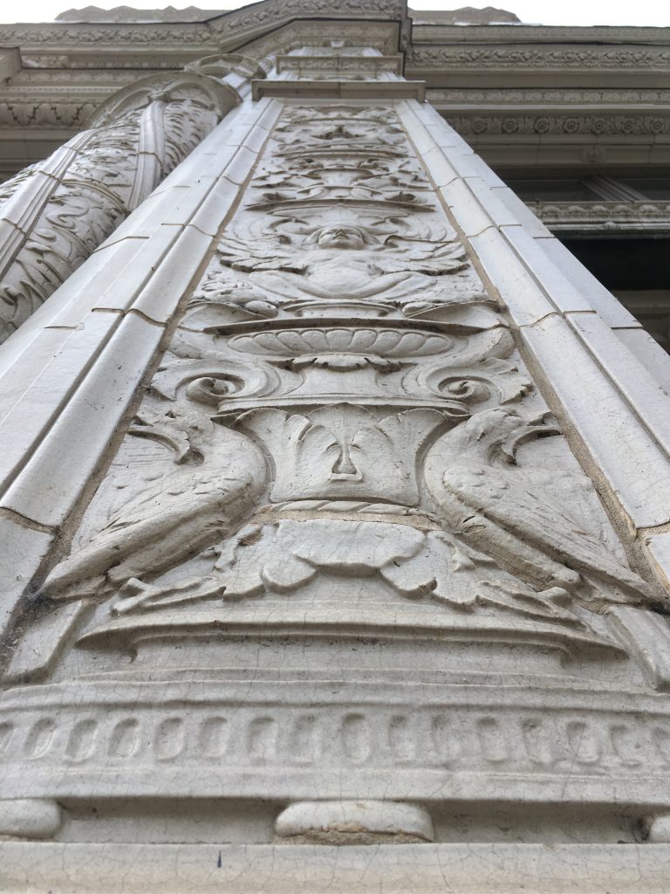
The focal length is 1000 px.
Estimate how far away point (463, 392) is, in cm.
123.5
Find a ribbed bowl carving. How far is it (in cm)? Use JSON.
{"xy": [341, 342], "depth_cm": 133.9}
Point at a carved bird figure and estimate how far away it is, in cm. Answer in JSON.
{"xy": [169, 509], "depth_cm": 99.6}
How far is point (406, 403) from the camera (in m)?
1.192
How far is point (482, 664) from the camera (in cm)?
86.8
